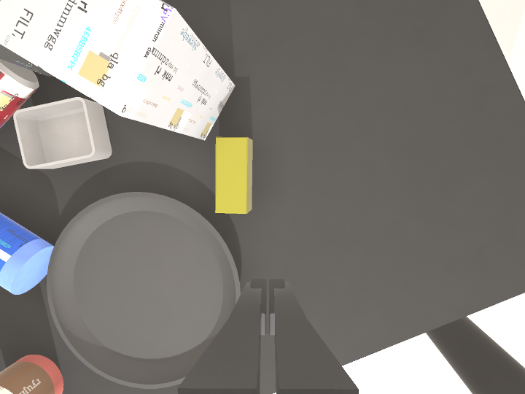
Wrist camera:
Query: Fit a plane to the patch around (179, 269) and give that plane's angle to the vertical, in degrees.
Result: ~90 deg.
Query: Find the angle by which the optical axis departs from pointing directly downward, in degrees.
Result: ~8 deg.
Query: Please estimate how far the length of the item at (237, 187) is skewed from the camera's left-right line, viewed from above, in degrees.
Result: ~89 deg.
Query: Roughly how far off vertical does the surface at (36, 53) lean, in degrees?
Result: ~90 deg.
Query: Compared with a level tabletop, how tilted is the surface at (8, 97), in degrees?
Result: ~68 deg.
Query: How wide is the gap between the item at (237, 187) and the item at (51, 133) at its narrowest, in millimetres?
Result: ~120 mm.
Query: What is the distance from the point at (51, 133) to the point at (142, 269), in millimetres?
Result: ~174 mm.
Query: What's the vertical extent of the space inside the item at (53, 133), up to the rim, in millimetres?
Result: ~29 mm.
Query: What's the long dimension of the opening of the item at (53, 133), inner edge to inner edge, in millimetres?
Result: ~72 mm.
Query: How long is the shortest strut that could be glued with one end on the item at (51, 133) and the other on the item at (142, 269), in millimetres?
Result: ~40 mm.
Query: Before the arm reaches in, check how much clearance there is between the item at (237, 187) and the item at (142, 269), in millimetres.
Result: ~16 mm.
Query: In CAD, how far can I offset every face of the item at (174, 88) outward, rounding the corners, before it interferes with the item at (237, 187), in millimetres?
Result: ~17 mm.
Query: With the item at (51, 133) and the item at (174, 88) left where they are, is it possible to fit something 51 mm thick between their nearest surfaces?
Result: No.
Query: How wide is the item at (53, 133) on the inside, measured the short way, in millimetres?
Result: ~53 mm.
